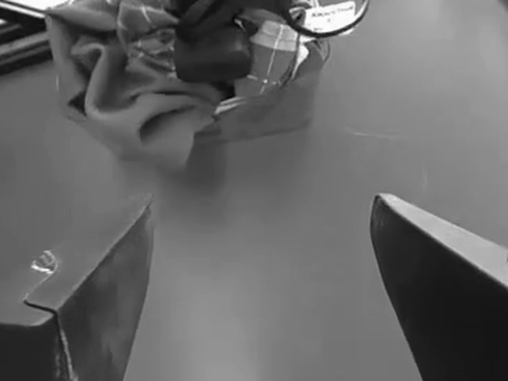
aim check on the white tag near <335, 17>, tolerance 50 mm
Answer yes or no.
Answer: No
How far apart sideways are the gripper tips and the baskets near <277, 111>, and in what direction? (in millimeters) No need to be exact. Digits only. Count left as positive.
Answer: -35
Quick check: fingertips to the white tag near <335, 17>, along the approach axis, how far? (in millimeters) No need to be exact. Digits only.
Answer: 303
